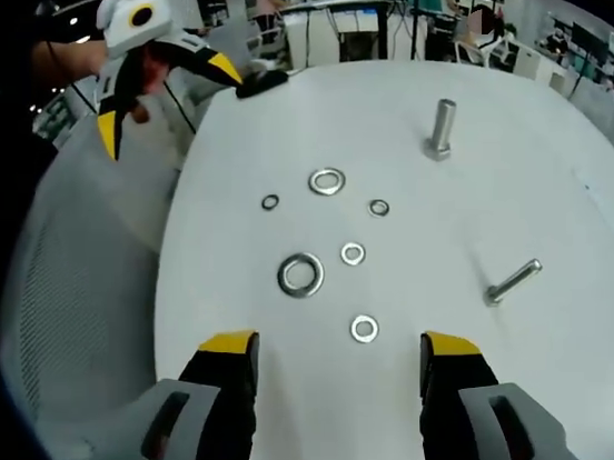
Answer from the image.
Input: Okay, point (291, 81) versus point (364, 403): which one's closer to the camera?
Output: Point (364, 403)
Input: Depth to point (402, 357), please.
Output: 12.6 cm
Input: camera to point (447, 202) distance pls
Output: 18.5 cm
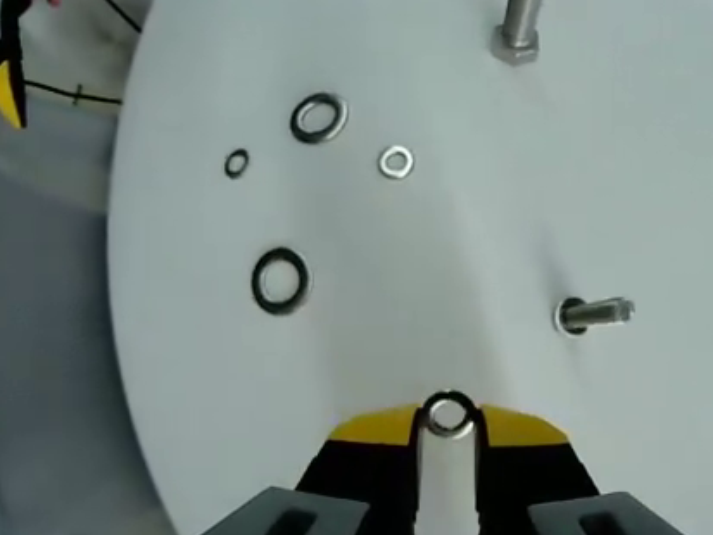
Input: Depth to point (537, 0), please.
Output: 13.7 cm
Input: camera to point (498, 154) distance pls
Output: 17.5 cm
